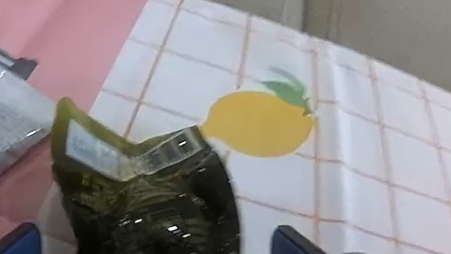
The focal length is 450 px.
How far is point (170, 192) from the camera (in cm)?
13.4
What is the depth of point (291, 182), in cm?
21.0
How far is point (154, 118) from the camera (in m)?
0.222
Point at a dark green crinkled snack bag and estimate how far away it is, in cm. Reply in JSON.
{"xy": [152, 208], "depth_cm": 13.1}
